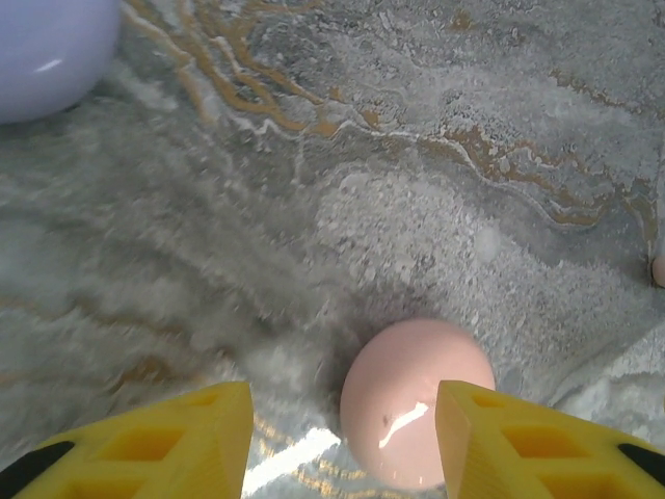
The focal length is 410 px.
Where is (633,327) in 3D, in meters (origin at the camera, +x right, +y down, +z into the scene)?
(0.134, 0.035, 0.182)

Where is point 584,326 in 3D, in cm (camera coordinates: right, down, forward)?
(10.3, 3.2, 16.8)

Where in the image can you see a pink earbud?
[658,270]

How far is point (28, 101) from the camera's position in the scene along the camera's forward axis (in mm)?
77

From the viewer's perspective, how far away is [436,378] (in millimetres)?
111

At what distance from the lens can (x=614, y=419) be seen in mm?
181

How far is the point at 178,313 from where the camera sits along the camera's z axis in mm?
102

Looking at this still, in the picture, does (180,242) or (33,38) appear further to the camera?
(180,242)

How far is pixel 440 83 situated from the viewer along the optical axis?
0.131 metres

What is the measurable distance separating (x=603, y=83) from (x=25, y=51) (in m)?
0.190

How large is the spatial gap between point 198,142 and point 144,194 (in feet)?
0.060

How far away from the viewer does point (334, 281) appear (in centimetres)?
12.0

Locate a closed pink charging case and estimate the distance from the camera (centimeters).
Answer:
(416, 400), 10.9 centimeters

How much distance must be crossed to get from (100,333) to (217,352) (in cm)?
2.8

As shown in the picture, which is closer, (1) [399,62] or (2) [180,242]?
(2) [180,242]

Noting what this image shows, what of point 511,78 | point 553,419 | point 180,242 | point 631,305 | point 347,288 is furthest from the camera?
point 631,305

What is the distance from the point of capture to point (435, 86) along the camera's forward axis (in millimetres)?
130

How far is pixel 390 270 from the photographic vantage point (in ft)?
0.417

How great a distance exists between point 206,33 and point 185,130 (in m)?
0.025

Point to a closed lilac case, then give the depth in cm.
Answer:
(47, 47), 7.4 cm
